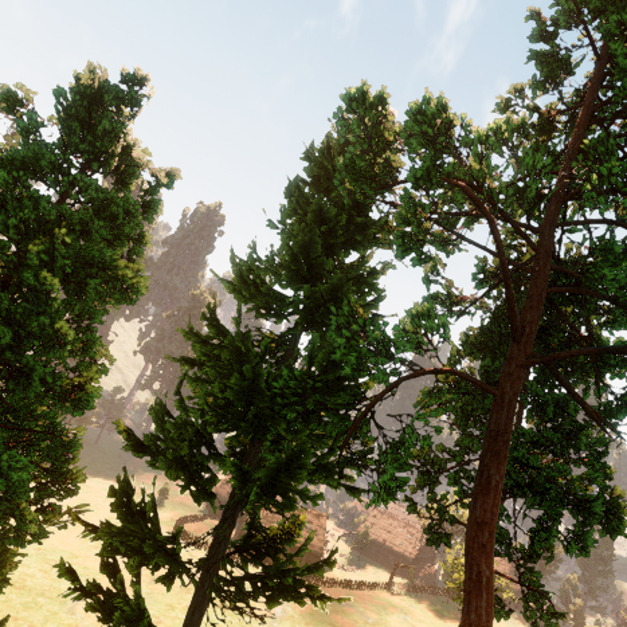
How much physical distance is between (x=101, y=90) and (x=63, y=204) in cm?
353

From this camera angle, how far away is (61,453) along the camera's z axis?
42.2ft

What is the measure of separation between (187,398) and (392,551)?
67180 mm

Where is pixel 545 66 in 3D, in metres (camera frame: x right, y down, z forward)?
(9.39, -9.85, 17.23)

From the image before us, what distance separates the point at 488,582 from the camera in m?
10.5

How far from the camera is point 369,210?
1855 centimetres

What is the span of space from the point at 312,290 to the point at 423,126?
24.3 ft

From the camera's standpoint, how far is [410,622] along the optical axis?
47.8m

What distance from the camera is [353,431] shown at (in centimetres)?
1401

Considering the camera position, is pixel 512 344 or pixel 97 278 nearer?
pixel 97 278

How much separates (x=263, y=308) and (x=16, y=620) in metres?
30.6

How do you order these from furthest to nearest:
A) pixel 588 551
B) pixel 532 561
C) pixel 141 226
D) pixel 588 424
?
1. pixel 532 561
2. pixel 588 424
3. pixel 588 551
4. pixel 141 226

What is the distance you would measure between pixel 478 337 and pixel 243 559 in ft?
50.1

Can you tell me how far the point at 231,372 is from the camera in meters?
16.9

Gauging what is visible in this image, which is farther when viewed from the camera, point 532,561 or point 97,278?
point 532,561

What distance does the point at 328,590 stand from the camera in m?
51.9

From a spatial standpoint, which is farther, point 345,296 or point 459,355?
point 459,355

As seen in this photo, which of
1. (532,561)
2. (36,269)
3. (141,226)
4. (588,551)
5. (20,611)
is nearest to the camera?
(36,269)

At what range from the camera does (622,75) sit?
1186 centimetres

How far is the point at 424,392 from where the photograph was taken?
615 inches

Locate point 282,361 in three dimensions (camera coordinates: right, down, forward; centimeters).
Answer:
(-128, 220, 1903)

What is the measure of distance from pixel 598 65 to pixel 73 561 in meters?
53.7

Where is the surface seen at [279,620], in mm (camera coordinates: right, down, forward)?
(-3185, 30256, 40491)
